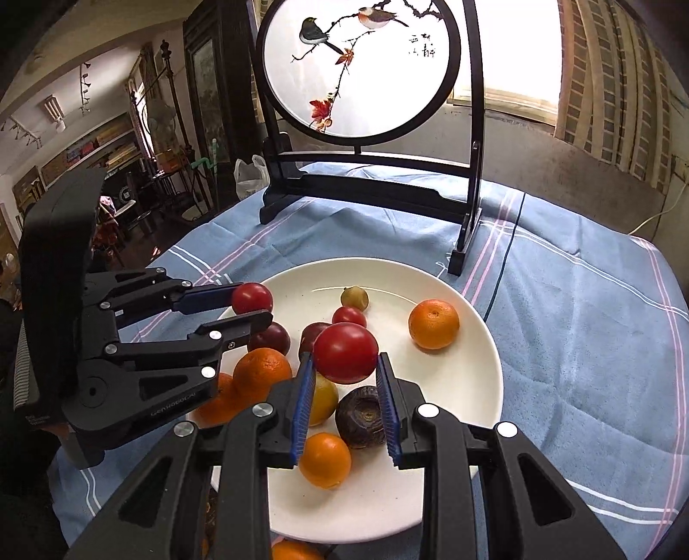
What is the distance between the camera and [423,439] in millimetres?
67

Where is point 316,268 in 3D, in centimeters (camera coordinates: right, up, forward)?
(-3.2, 2.7, 28.1)

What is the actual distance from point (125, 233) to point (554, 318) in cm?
408.1

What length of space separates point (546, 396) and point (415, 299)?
0.511 ft

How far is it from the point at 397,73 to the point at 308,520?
1.435 feet

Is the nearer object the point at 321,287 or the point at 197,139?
the point at 321,287

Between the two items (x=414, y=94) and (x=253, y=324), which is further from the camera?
(x=414, y=94)

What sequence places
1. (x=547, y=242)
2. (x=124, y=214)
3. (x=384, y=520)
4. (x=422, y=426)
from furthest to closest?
1. (x=124, y=214)
2. (x=547, y=242)
3. (x=384, y=520)
4. (x=422, y=426)

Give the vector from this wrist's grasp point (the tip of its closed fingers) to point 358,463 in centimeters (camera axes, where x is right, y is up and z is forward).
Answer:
(0.7, -8.4, 3.0)

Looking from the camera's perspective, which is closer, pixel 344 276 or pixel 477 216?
pixel 344 276

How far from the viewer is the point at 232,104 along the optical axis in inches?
42.56

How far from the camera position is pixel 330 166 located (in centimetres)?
59.1

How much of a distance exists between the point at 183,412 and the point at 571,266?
43.5 centimetres

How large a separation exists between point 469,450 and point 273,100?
462 mm

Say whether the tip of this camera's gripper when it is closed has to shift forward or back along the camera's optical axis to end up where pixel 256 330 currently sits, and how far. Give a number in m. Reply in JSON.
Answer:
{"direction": "forward", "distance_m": 0.041}

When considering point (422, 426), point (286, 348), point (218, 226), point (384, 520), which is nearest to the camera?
point (422, 426)

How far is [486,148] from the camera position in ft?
2.482

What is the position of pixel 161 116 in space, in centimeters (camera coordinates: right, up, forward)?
(-152.4, 145.3, 140.9)

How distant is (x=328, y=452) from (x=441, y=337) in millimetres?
121

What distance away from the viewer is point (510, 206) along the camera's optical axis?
1.238 ft

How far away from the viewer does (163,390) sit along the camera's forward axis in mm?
94

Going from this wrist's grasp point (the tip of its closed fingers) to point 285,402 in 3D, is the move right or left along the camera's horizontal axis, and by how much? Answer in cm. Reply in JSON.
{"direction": "left", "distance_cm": 2.2}

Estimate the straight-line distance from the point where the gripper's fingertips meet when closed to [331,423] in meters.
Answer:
0.083

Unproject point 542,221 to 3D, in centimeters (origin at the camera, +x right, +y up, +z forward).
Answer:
(33.4, 12.3, 34.8)

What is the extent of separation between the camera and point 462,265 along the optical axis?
291 millimetres

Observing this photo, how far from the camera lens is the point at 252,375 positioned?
0.573 feet

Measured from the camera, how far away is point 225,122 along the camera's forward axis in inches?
45.97
